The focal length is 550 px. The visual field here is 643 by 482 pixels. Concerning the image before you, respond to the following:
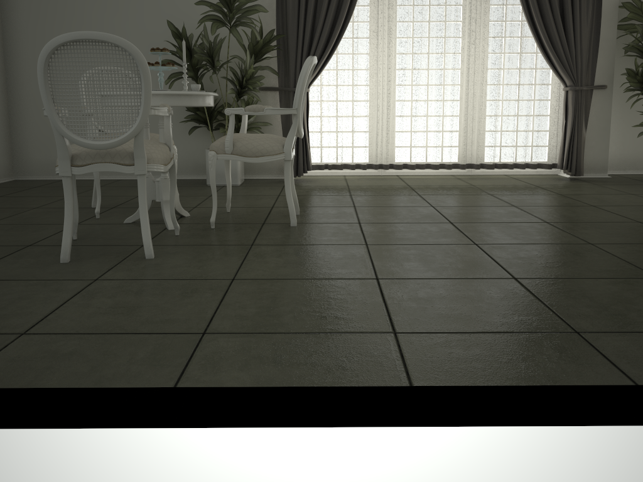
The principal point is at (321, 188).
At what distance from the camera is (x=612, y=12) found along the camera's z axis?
18.8 ft

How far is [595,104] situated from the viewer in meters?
5.86

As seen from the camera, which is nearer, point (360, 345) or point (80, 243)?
point (360, 345)

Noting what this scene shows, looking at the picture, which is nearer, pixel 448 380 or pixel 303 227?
pixel 448 380

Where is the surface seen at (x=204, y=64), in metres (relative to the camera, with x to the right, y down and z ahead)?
(-1.06, -1.12, 5.01)

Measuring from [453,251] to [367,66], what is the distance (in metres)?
3.30

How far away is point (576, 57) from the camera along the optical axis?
218 inches

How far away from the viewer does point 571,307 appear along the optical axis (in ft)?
6.57

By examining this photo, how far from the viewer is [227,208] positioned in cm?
395

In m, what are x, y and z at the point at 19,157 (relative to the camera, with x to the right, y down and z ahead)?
(-3.25, -0.34, 5.97)

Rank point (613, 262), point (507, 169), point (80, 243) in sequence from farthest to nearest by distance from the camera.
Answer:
point (507, 169)
point (80, 243)
point (613, 262)

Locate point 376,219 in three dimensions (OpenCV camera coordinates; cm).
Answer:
(36, 21, 365)

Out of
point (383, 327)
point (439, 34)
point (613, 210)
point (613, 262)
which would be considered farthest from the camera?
point (439, 34)

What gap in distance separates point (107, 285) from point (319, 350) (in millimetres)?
1089

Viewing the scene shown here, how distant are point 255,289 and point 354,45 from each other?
3.99 m

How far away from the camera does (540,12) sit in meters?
5.52

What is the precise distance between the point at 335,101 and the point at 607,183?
282 cm

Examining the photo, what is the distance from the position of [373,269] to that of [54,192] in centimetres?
361

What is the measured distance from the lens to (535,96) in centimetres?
582

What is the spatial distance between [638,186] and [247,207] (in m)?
3.68

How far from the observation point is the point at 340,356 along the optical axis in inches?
63.5

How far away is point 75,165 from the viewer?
2.62 m
